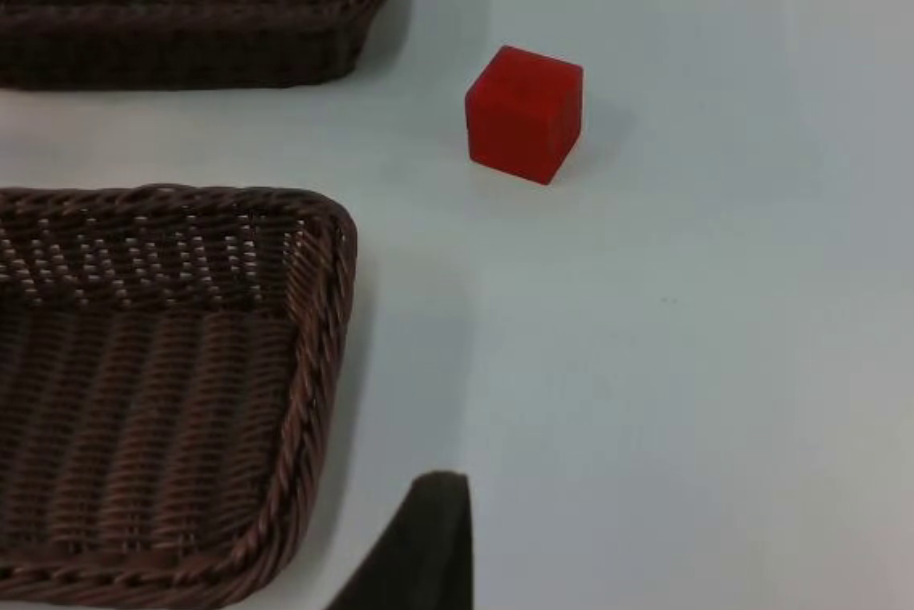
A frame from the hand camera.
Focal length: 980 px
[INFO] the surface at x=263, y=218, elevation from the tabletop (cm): 5.7
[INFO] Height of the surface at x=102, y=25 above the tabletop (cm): 6.7
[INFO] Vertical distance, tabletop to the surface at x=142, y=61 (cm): 3.1
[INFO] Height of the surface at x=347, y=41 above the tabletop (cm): 3.9
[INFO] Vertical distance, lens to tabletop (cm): 38.2
